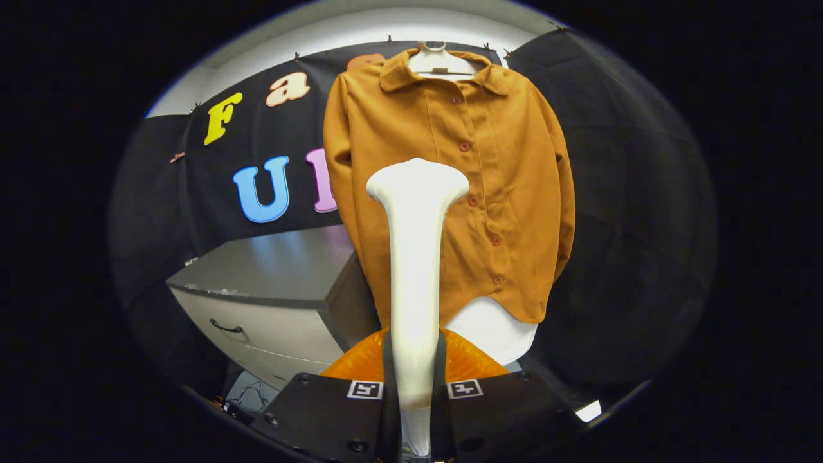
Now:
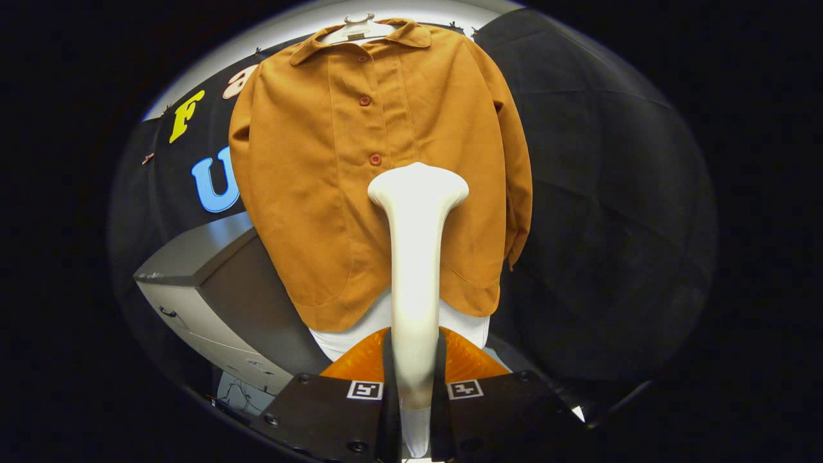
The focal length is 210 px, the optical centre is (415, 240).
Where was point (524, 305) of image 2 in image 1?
[552, 320]
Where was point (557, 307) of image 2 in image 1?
[582, 320]
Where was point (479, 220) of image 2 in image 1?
[540, 251]
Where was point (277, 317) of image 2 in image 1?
[366, 329]
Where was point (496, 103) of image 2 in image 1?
[557, 155]
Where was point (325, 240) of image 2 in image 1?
hidden
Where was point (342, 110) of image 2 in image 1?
[445, 153]
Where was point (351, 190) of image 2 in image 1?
[451, 224]
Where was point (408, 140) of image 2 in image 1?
[499, 187]
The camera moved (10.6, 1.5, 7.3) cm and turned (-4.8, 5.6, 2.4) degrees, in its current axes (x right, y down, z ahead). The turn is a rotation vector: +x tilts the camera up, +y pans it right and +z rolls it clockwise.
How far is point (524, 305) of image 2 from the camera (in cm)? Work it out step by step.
Same point in image 1: (552, 320)
Lens distortion: too large to triangulate
Depth by eye ≈ 72.3 cm
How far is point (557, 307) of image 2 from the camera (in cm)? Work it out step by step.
Same point in image 1: (582, 320)
Lens distortion: too large to triangulate
Depth by eye ≈ 55.9 cm
